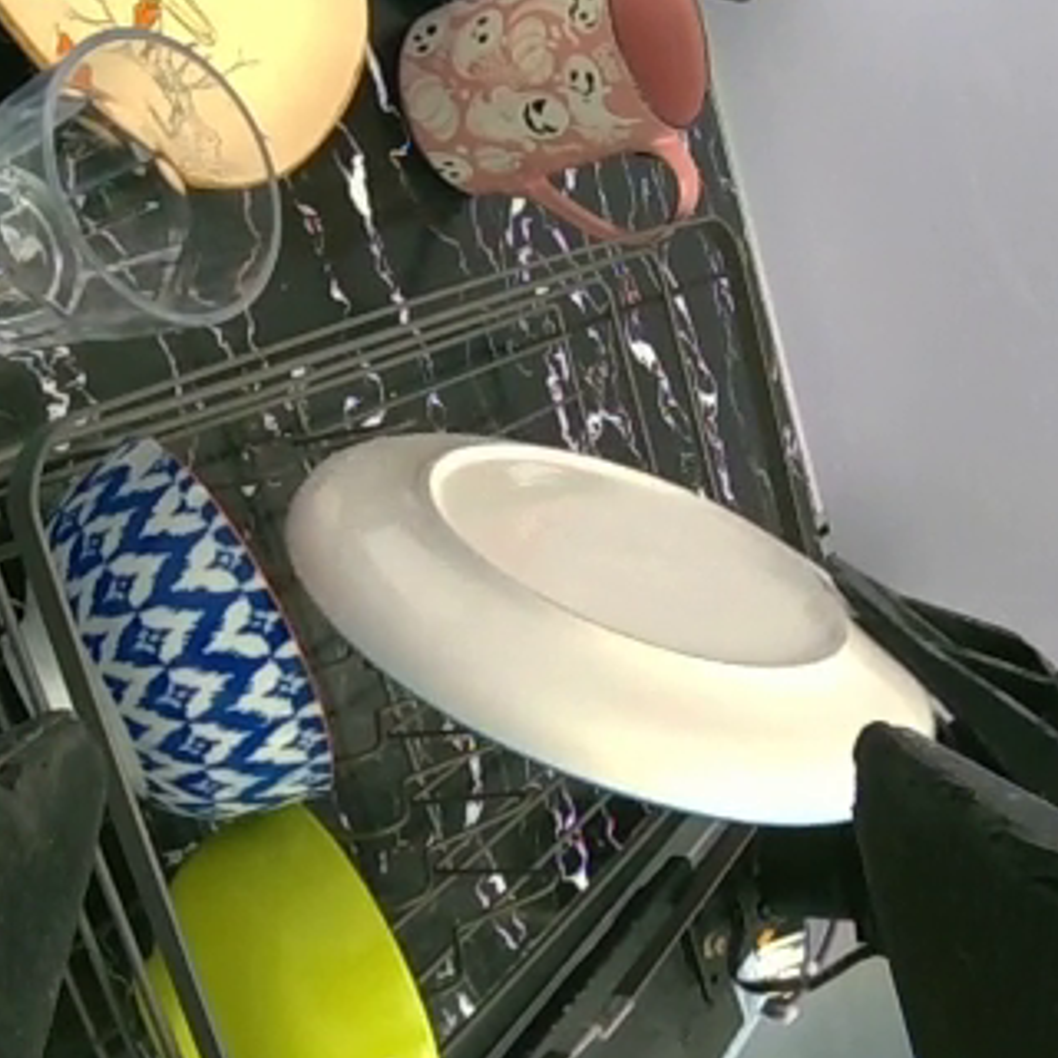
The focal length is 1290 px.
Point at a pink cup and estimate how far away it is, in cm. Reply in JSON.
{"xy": [563, 67], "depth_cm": 53.5}
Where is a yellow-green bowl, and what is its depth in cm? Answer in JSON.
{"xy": [312, 996], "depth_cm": 34.4}
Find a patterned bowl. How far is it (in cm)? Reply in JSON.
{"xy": [186, 633], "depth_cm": 31.7}
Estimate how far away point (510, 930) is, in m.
0.605
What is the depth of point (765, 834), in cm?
77.2
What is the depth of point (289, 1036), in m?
0.344
